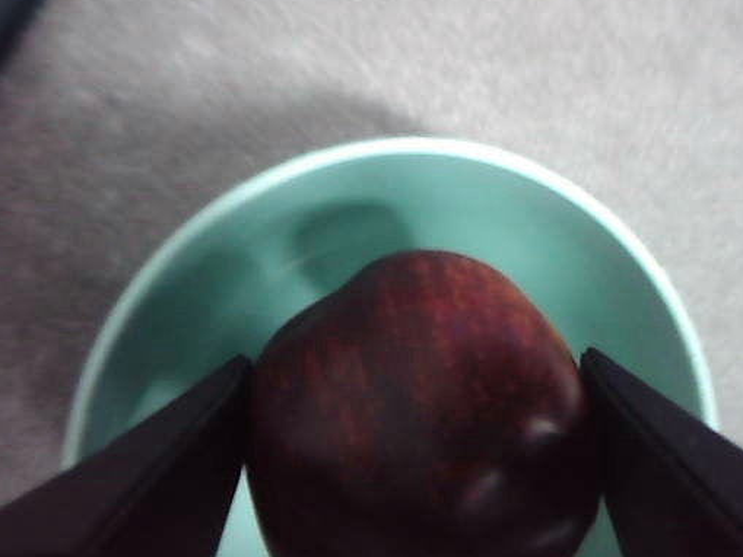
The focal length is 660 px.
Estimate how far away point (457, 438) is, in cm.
9.6
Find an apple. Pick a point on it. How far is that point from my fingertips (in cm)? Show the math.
Where the fingertips would meet: pixel (425, 371), depth ~ 12.3 cm
Apple: pixel (419, 419), depth ~ 9.7 cm
Ahead = object depth - fingertip depth = 9.7 - 12.3 = -2.6 cm
Right of the fingertips ~ -0.1 cm
Down from the fingertips ~ 0.1 cm
Straight-line distance = sqrt(ahead**2 + right**2 + down**2) = sqrt((-2.6)**2 + (-0.1)**2 + 0.1**2) = 2.6 cm
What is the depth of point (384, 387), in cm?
9.9
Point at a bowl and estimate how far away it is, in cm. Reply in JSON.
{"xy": [286, 236], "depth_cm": 15.4}
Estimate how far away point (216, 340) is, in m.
0.159
